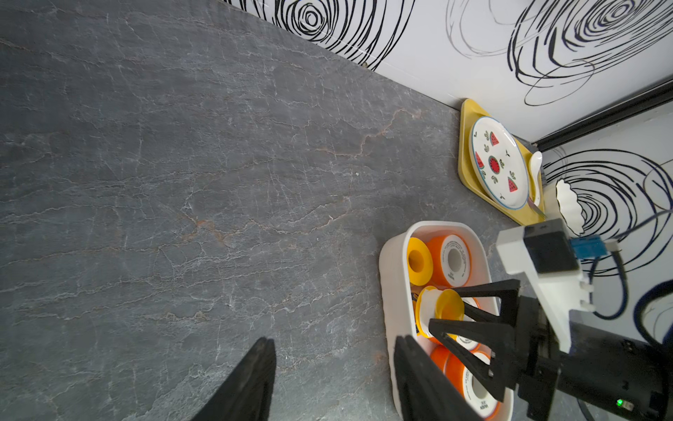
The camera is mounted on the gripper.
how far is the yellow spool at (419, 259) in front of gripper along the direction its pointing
7.6 in
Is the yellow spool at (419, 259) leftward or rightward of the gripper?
right
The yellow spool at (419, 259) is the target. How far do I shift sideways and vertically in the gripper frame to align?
right by 4.5 in / down by 4.2 in
